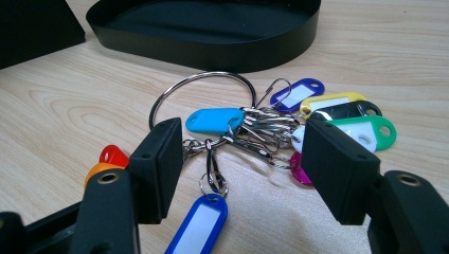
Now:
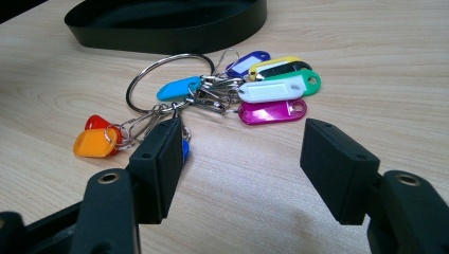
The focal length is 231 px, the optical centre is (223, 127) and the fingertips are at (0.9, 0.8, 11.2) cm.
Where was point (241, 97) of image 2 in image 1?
[295, 147]
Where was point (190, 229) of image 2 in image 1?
out of view
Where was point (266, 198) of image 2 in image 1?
out of view
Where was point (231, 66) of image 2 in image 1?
[277, 95]
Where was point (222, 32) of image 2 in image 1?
[267, 51]
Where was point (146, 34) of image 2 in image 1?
[176, 44]
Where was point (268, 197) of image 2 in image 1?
out of view
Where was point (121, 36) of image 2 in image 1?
[147, 42]
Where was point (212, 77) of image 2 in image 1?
[255, 110]
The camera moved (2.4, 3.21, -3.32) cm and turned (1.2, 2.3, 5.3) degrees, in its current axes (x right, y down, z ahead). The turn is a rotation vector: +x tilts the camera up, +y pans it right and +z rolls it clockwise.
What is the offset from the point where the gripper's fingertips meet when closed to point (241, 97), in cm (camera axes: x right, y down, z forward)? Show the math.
Same point in image 1: (295, 147)
Lens distortion: small
Without the rotation = (295, 147) rotated by (-1.2, -2.3, -5.3) degrees = (287, 145)
Parallax in y = 145 − 97 = 48 px
Pixels from centre = 145 − 127 = 18 px
Depth = (focal length × move down − pixels from centre × move ahead) ÷ parallax = (231 × 3.21 − 18 × (-3.32)) ÷ 48 = (741.51 − (-59.76)) ÷ 48 = 801.27 ÷ 48 = 16.7 cm
Right of the camera = (x − centre x) × depth ÷ focal length = (241 − 223) × 16.7 ÷ 231 = 1.3 cm
Down from the camera = (y − centre y) × depth ÷ focal length = (97 − 127) × 16.7 ÷ 231 = -2.2 cm
From the fingertips = (right, down, depth) − fingertips = (1.3, -2.2, 16.7) − (0.9, 0.8, 11.2) = (0.4, -3.0, 5.5) cm
Is that point where the fingertips would close? no
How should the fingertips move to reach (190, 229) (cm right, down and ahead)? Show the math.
Same point in image 1: out of view, so can't triangulate
Depth by eye ≈ 12.3 cm
Right of the camera = (x − centre x) × depth ÷ focal length = (190 − 223) × 12.3 ÷ 231 = -1.8 cm
Down from the camera = (y − centre y) × depth ÷ focal length = (229 − 127) × 12.3 ÷ 231 = 5.4 cm
From the fingertips = (right, down, depth) − fingertips = (-1.8, 5.4, 12.3) − (0.9, 0.8, 11.2) = (-2.7, 4.6, 1.1) cm
Is that point where the fingertips would close? no
